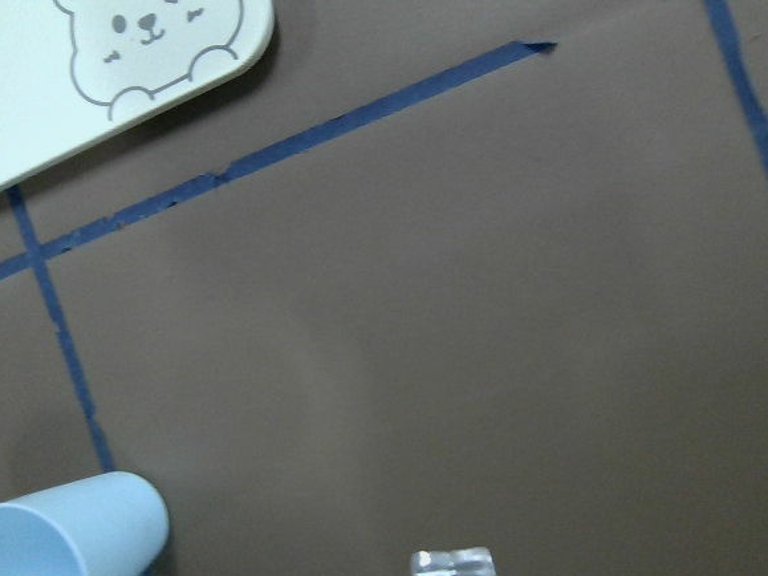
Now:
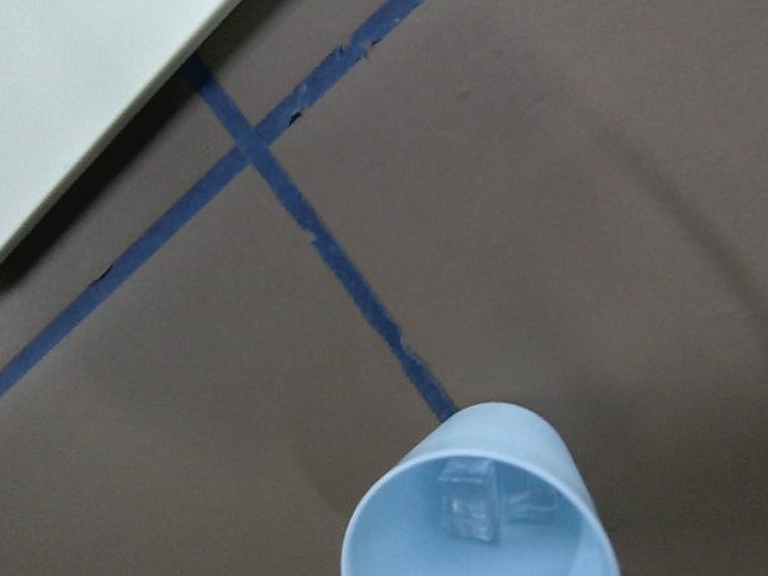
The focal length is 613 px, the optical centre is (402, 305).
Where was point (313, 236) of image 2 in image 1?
[57, 329]
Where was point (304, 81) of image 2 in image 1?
[78, 230]
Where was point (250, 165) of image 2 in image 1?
[30, 268]
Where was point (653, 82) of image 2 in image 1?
[275, 313]
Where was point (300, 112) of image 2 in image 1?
[70, 247]
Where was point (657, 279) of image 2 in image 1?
[249, 431]
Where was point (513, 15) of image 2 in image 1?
[210, 240]
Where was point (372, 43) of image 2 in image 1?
[125, 223]
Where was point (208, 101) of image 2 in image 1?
[16, 216]
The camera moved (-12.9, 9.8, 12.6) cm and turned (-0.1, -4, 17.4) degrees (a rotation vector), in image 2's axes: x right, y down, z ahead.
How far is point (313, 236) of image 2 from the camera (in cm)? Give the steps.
Same point in image 1: (57, 329)
Lens distortion: small
Corrected for the turn = (57, 329) rotated by (0.1, 4, -17.4) degrees = (132, 419)
Shift in y = 419 - 236 = 183 px
Pixels from centre = 419 - 305 = 114 px
Depth = (focal length * move down - pixels from centre * move ahead) / shift = (613 * 9.8 - 114 * 12.6) / 183 = (6007.4 - 1436.4) / 183 = 4571 / 183 = 25.0 cm
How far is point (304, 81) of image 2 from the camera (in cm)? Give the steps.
Same point in image 1: (78, 230)
Lens distortion: small
Corrected for the turn = (78, 230) rotated by (0.1, 4, -17.4) degrees = (123, 322)
Shift in y = 322 - 81 = 241 px
Pixels from centre = 322 - 305 = 17 px
Depth = (focal length * move down - pixels from centre * move ahead) / shift = (613 * 9.8 - 17 * 12.6) / 241 = (6007.4 - 214.2) / 241 = 5793.2 / 241 = 24.0 cm
